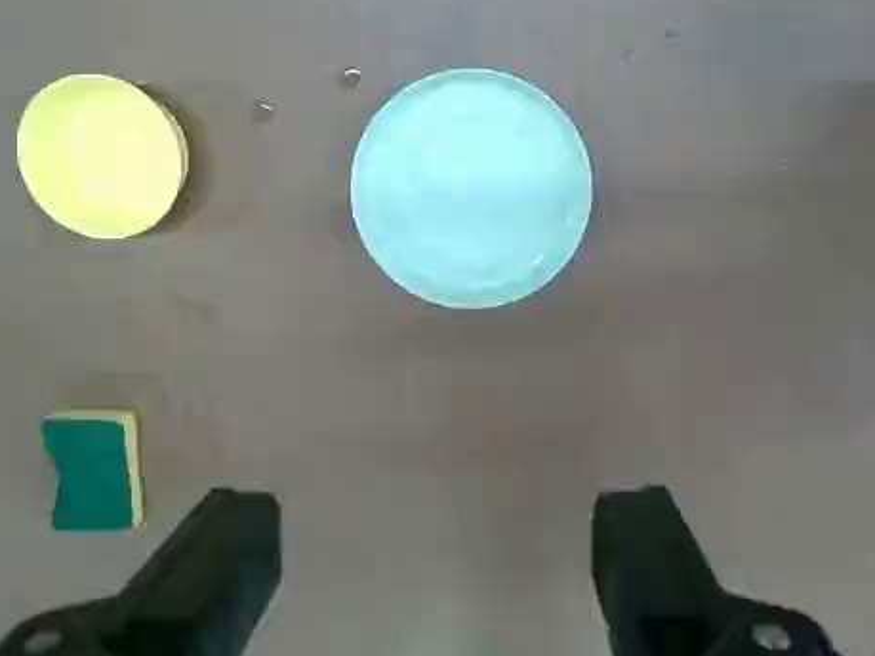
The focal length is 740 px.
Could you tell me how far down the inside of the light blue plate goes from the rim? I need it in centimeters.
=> 1.5
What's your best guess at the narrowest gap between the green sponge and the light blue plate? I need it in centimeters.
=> 24.4
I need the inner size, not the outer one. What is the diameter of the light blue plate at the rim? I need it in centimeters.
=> 17.2
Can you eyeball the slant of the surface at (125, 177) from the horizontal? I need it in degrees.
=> 1
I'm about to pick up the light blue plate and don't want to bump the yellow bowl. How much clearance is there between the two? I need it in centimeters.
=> 11.8
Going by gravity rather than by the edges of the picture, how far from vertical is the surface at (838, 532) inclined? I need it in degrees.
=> 90
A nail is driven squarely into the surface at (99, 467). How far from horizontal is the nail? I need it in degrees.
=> 89
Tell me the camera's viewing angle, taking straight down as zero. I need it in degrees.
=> 20
